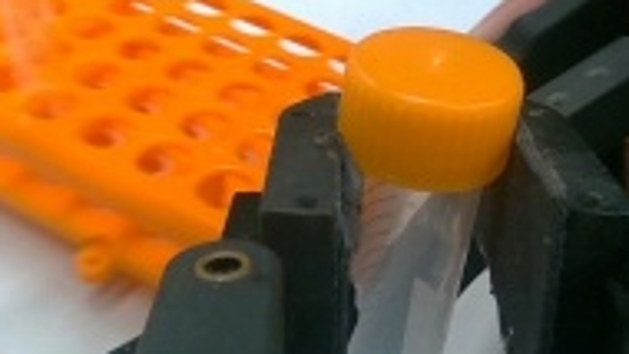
Between the orange cap located at column 428, row 100 and the spot at pixel column 18, row 28, the distance is 6.5 inches.
From where the picture was taken, the orange cap located at column 428, row 100 is about 3.4 inches away.
The distance between the lens and the spot at pixel column 309, row 239 is 3.1 inches.
The z-distance from the camera to the spot at pixel column 567, row 94 is 5.6 inches.
